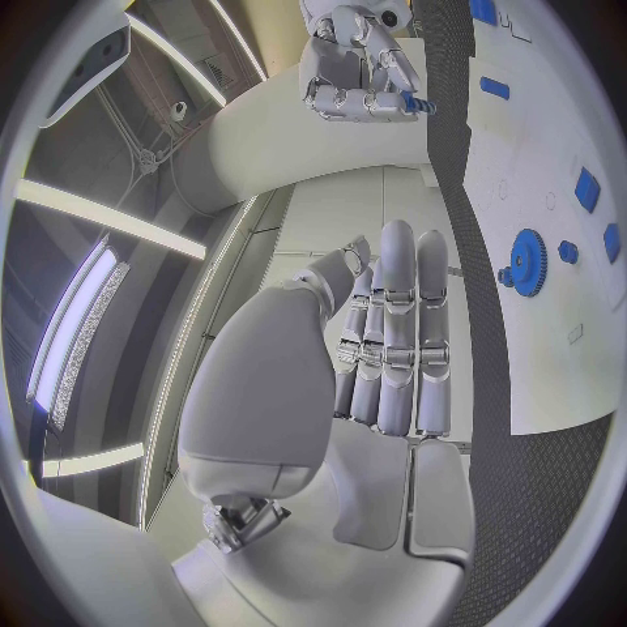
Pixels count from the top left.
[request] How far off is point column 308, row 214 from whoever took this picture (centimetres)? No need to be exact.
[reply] From the lens, point column 308, row 214 is about 147 centimetres away.
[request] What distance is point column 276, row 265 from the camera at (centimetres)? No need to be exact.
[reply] The depth of point column 276, row 265 is 134 centimetres.
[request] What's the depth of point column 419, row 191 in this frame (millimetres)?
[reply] Looking through the camera, point column 419, row 191 is about 1284 millimetres away.
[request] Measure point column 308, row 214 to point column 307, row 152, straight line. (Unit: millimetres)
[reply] distance from point column 308, row 214 to point column 307, row 152 is roughly 438 millimetres
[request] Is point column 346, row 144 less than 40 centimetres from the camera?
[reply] no
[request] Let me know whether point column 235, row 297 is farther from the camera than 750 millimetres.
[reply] yes
